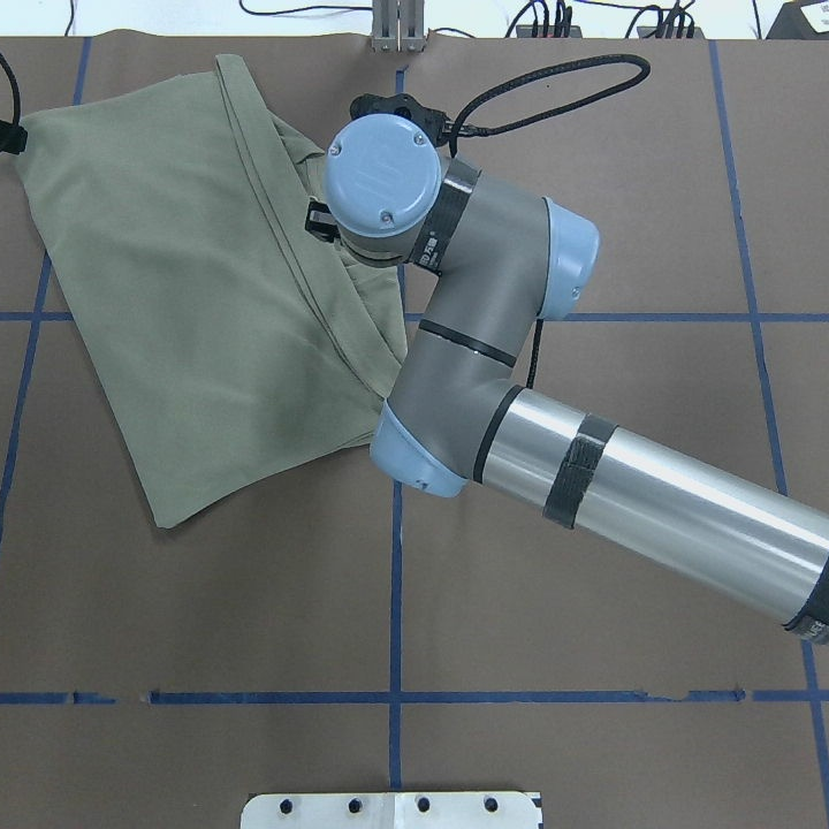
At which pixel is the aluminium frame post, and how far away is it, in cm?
(397, 24), 99.0 cm
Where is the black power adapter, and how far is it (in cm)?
(796, 18), 111.5 cm
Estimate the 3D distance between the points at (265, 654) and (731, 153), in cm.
79.0
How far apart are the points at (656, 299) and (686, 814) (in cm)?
52.3
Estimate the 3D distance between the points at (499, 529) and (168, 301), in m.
0.439
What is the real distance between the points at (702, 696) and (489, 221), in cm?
50.4
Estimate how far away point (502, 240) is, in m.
0.542
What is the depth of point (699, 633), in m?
0.784
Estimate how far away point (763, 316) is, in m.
0.901
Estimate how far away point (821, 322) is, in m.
0.900
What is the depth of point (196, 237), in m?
0.912
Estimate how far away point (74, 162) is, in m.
0.928
